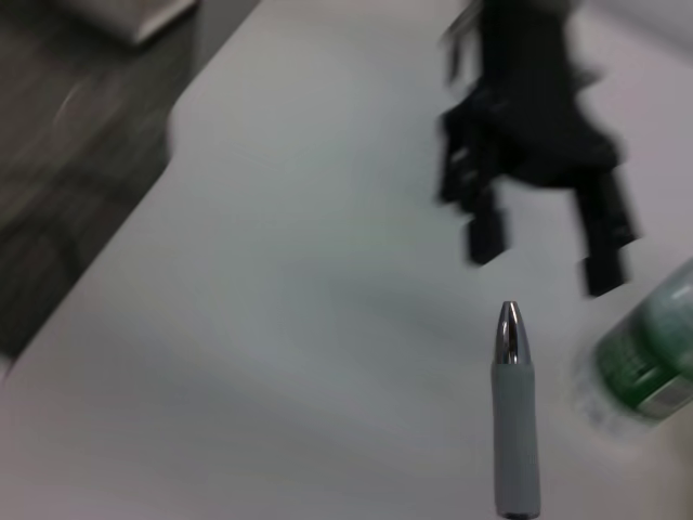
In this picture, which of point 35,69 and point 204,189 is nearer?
point 204,189

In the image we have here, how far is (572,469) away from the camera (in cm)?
40.5

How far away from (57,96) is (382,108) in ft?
4.327

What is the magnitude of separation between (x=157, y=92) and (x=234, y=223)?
141.7cm

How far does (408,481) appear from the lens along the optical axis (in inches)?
14.54

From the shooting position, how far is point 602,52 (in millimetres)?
762

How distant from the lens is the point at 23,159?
58.46 inches

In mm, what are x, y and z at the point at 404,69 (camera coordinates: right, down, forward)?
(48, -183, 628)

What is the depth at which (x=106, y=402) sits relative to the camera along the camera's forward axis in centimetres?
34.9

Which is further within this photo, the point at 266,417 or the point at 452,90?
the point at 452,90

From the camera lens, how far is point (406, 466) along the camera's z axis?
37.5cm

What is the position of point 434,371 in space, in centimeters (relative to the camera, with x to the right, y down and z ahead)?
(5.2, 7.0, 42.2)

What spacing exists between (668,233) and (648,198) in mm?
41

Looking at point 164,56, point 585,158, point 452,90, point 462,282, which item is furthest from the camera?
point 164,56

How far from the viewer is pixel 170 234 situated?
16.91 inches

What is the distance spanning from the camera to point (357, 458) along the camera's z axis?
369mm

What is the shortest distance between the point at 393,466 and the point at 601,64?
0.571 m

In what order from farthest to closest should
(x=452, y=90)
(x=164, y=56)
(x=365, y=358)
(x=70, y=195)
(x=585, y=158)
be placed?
(x=164, y=56)
(x=70, y=195)
(x=452, y=90)
(x=365, y=358)
(x=585, y=158)

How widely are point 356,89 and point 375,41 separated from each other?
0.085 meters

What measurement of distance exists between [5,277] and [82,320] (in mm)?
1090

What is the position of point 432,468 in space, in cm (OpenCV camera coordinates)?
(4.5, 11.9, 37.9)

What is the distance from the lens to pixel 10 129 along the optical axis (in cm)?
152.8

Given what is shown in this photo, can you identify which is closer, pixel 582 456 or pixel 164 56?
pixel 582 456
